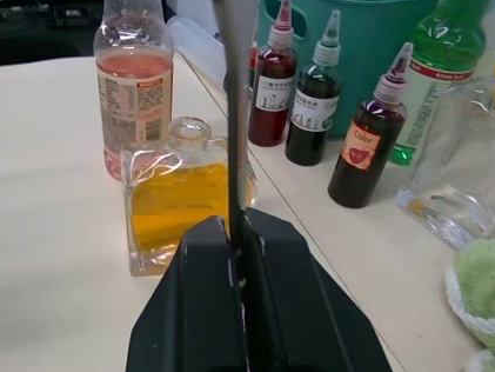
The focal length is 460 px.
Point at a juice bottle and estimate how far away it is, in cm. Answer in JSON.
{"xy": [133, 48], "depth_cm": 35.4}
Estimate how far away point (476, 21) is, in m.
0.38
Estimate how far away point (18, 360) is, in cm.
28.7
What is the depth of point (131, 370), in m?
0.06
